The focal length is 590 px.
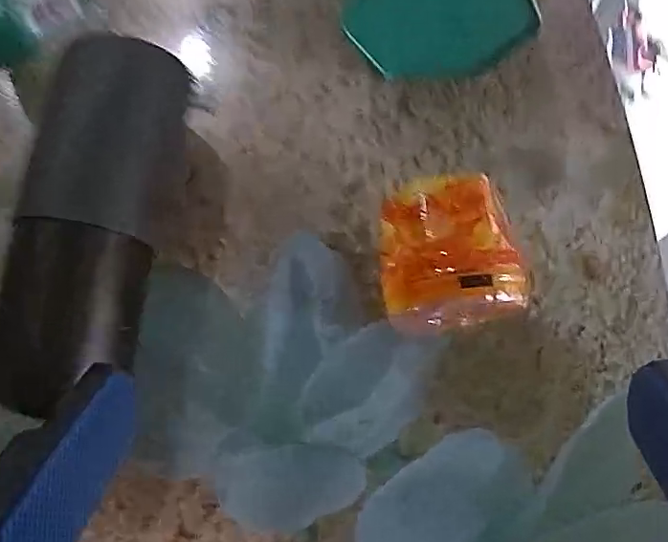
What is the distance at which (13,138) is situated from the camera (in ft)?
0.928

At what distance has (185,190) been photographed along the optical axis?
0.887 feet

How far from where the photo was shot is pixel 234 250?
26.3cm

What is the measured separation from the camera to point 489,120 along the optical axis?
0.283 meters

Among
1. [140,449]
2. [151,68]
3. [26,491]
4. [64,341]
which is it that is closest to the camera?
[26,491]

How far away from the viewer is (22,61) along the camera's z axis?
29.1 cm

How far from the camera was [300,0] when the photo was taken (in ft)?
1.012

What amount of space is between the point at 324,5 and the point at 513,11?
112 mm

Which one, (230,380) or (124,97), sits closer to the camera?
(124,97)

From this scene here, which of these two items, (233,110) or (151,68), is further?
(233,110)

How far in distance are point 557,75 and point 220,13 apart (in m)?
0.192

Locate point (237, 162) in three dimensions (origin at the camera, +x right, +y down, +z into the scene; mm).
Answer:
(-46, -51, 275)

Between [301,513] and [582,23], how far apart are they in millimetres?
303

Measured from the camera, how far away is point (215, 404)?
0.243m

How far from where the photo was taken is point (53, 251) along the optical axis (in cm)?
19.2

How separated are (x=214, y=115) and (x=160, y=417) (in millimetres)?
148

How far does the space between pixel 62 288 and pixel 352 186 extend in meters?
0.140

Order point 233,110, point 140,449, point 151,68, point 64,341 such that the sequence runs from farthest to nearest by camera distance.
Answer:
point 233,110
point 140,449
point 151,68
point 64,341

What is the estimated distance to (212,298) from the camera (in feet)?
0.836

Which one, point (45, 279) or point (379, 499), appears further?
point (379, 499)

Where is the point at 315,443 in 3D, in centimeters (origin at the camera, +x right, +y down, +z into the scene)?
(-0.8, 7.2, 23.8)

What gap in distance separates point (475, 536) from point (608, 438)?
7.3 cm

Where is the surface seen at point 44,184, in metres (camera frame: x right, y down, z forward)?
(-0.108, -0.029, 0.198)
